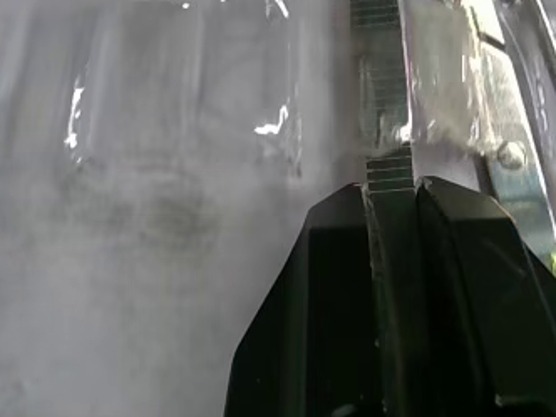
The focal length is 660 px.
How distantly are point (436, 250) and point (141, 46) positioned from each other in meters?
0.069

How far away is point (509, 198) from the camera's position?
0.108 meters

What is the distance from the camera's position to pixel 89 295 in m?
0.114

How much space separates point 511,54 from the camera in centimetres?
11.3

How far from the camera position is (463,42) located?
0.114 m

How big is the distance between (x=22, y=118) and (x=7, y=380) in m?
0.045

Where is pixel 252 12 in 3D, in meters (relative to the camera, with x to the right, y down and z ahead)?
(-0.005, -0.036, 0.119)

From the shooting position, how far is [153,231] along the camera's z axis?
11.5 cm

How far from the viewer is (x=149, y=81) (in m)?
0.119

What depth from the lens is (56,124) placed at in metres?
0.120

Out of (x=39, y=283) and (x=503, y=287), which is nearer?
(x=503, y=287)

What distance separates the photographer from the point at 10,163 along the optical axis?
11.9 centimetres

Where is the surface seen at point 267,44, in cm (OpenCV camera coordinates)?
(-0.2, -3.0, 11.8)

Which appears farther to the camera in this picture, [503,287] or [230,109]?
[230,109]

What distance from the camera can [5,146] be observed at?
0.120 meters

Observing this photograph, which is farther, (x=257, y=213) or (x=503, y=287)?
(x=257, y=213)

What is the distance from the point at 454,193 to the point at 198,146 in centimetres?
4.7

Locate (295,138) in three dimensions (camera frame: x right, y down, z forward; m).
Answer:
(0.003, -0.012, 0.115)

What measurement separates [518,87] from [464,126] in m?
0.012

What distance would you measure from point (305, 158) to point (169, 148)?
24 millimetres

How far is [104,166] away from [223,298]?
0.031 meters
